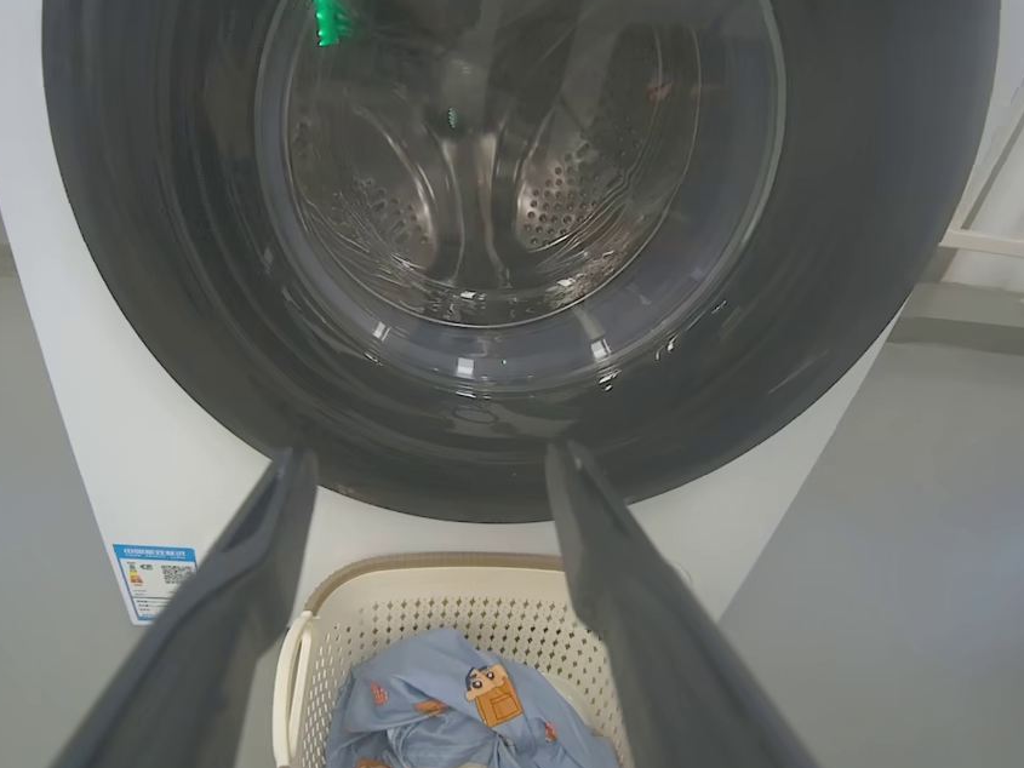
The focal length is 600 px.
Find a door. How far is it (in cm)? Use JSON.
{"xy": [836, 234], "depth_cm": 33.1}
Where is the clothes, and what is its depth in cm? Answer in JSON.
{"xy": [461, 733], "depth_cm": 43.1}
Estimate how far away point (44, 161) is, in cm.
31.7
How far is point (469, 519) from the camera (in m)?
0.422
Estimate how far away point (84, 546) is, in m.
0.611
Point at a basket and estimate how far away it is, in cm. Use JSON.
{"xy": [424, 567], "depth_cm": 49.4}
